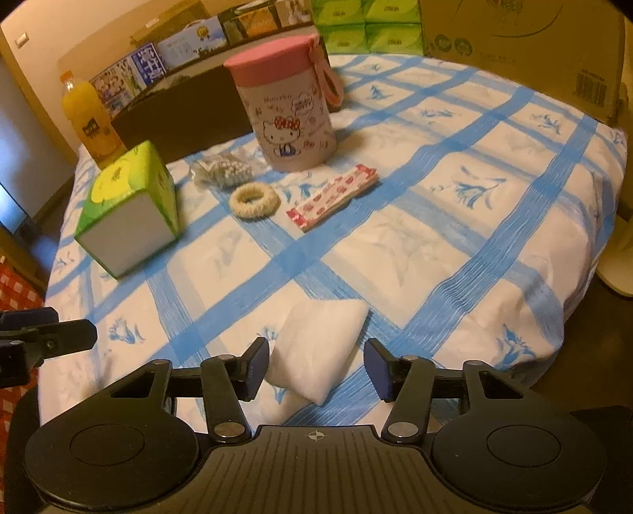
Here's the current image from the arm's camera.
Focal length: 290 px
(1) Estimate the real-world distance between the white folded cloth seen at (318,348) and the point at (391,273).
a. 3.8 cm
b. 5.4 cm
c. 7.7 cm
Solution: c
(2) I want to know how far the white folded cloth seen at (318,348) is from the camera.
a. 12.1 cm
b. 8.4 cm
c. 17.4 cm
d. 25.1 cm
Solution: c
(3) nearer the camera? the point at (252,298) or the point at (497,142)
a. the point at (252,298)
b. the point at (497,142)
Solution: a
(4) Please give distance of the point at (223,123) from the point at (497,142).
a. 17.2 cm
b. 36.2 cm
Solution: b
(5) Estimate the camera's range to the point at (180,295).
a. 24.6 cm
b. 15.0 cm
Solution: a
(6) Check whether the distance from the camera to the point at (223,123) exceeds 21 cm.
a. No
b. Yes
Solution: b
